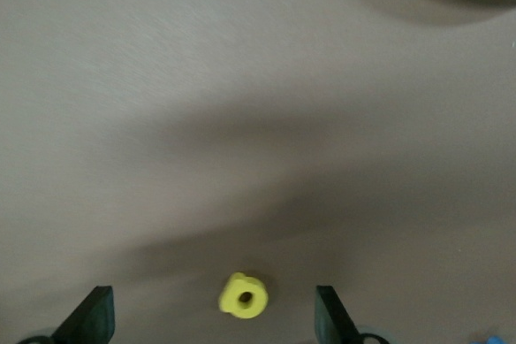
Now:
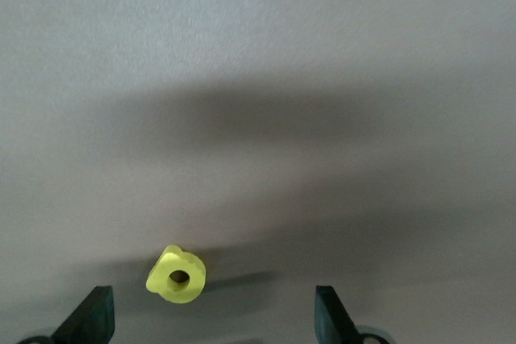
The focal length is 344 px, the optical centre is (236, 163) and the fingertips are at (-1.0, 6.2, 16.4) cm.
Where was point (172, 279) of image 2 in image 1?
[240, 300]
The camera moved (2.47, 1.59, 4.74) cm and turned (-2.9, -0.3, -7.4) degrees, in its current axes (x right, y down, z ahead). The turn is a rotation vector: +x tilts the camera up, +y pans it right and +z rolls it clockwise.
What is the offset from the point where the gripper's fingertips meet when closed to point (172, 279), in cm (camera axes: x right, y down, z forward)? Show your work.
Same point in image 1: (240, 300)
Lens distortion: small
Corrected for the turn = (240, 300) rotated by (2.9, 0.3, 7.4) degrees = (225, 280)
Parallax in x = 225 - 172 = 53 px
Pixels from centre = 225 - 236 = -11 px
Depth = (focal length × move right - pixels from centre × move ahead) / parallax = (344 × 2.47 - (-11) × 4.74) / 53 = (849.68 - (-52.14)) / 53 = 901.82 / 53 = 17.0 cm
Right of the camera = (x - centre x) × depth / focal length = (172 - 236) × 17.0 / 344 = -3.2 cm
Down from the camera = (y - centre y) × depth / focal length = (279 - 163) × 17.0 / 344 = 5.7 cm
Offset = (right, down, depth) - fingertips = (-3.2, 5.7, 17.0) - (-1.0, 6.2, 16.4) = (-2.2, -0.5, 0.6) cm
If I closed now, would that point be between the fingertips? maybe
